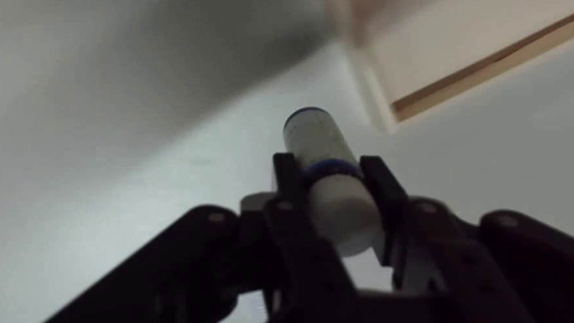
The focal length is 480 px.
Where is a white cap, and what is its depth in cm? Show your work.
Pixel: (341, 202)
Endpoints: (327, 177), (362, 251)
Span in the image = sqrt((362 - 327)^2 + (251 - 177)^2) = 82 px
Real span: about 2.4 cm
Distance from the camera = focal length * real span / span in the image = 480 * 2.4 / 82 = 14.0 cm
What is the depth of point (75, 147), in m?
0.29
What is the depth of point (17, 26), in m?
0.28
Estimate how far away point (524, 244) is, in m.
0.11
